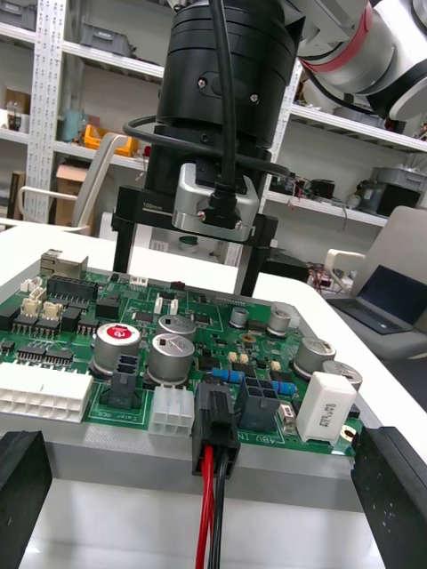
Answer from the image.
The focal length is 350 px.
the spot at pixel [89, 148] camera distance ... 236 cm.
viewer distance to the spot at pixel [390, 442] ... 10 cm.
far object the spot at pixel [132, 466] vs the spot at pixel [389, 200] ... The spot at pixel [389, 200].
